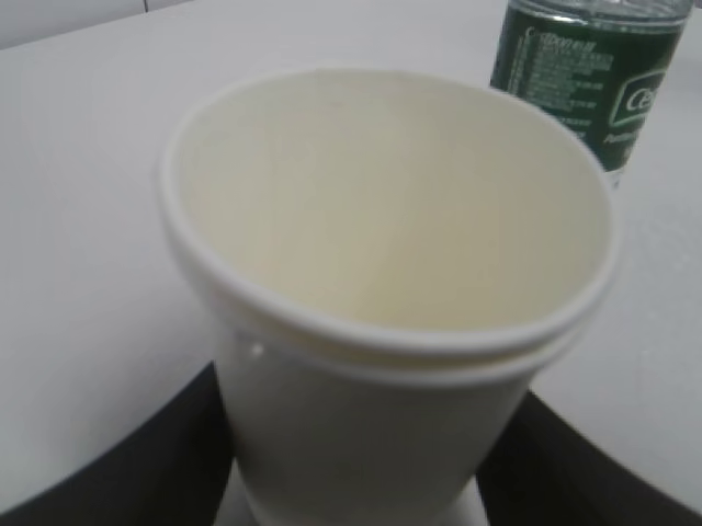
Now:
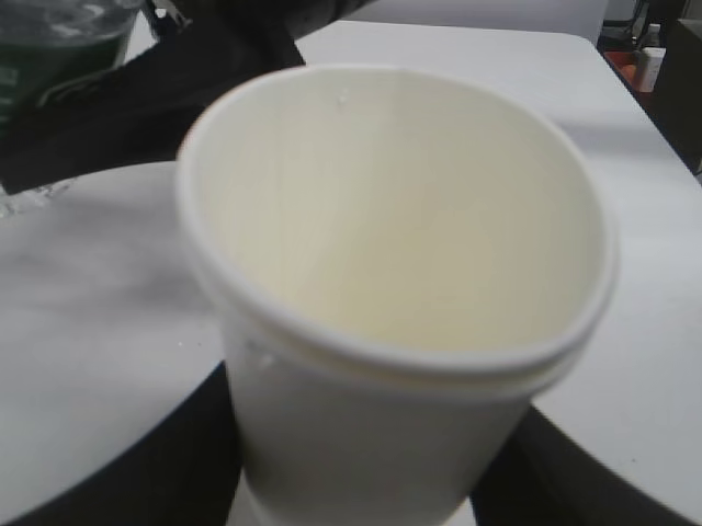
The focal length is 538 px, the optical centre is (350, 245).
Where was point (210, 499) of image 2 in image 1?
on the gripper
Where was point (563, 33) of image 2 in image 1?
out of view
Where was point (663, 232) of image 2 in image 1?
out of view
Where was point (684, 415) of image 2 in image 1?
out of view
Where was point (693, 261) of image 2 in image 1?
out of view
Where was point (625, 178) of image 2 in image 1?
out of view
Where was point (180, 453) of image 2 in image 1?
on the gripper
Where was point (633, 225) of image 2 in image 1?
out of view
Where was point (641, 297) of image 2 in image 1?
out of view
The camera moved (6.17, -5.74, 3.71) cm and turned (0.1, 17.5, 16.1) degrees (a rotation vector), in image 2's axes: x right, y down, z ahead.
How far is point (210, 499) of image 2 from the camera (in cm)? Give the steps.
In image 1: it moves with the camera, so can't triangulate
Estimated depth ≈ 9.0 cm
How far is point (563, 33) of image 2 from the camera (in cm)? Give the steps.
In image 1: out of view, so can't triangulate
Estimated depth ≈ 54.3 cm
